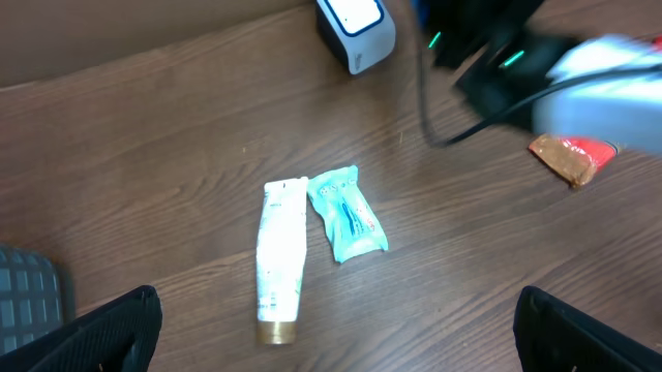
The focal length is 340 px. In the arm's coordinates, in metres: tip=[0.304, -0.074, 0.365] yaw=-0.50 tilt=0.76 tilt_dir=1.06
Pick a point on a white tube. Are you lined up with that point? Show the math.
White tube: at (281, 236)
Going straight down, the gripper lands at: (326, 295)
Offset right in the picture ≈ -0.061 m
Offset up in the picture ≈ 0.075 m
Picture right, in the arm's axes = (cos(yaw), sin(yaw)) = (cos(-0.50), sin(-0.50)) = (0.878, -0.479)
Picture up, in the arm's axes = (-sin(yaw), cos(yaw)) = (0.479, 0.878)
Move = offset right × picture right + offset up × picture up = -0.061 × (0.878, -0.479) + 0.075 × (0.479, 0.878) = (-0.018, 0.095) m
Goal = tip + move = (0.304, -0.074) + (-0.018, 0.095) = (0.286, 0.021) m
Length of the move = √((-0.018)² + 0.095²) = 0.097 m
Lined up (within 0.02 m)? 0.097 ≥ 0.02, so no
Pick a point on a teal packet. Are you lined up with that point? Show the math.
Teal packet: at (355, 233)
Going straight down, the gripper lands at: (326, 295)
Offset right in the picture ≈ 0.037 m
Offset up in the picture ≈ 0.081 m
Picture right, in the arm's axes = (cos(yaw), sin(yaw)) = (cos(-0.50), sin(-0.50)) = (0.878, -0.479)
Picture up, in the arm's axes = (-sin(yaw), cos(yaw)) = (0.479, 0.878)
Move = offset right × picture right + offset up × picture up = 0.037 × (0.878, -0.479) + 0.081 × (0.479, 0.878) = (0.071, 0.053) m
Goal = tip + move = (0.304, -0.074) + (0.071, 0.053) = (0.375, -0.021) m
Length of the move = √(0.071² + 0.053²) = 0.089 m
Lined up (within 0.02 m)? 0.089 ≥ 0.02, so no
